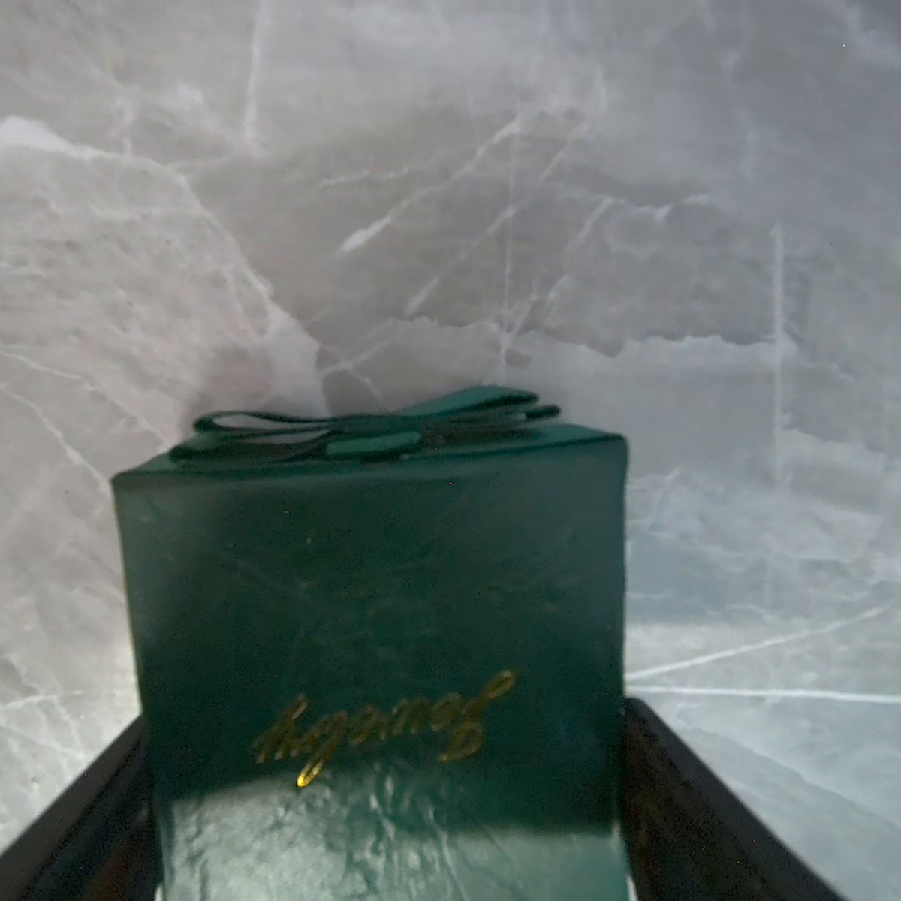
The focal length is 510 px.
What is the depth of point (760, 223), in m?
0.10
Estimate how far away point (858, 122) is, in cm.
9.7
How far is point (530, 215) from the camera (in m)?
0.10
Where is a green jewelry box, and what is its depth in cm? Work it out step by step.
Position in the image: (376, 571)
Endpoints: (135, 645), (623, 644)
Size in the image = √((623 - 135)² + (645 - 644)²) = 488 px
Physical size ≈ 8.1 cm
Depth = focal length × physical size / size in the image = 510 × 8.1 / 488 = 8.5 cm
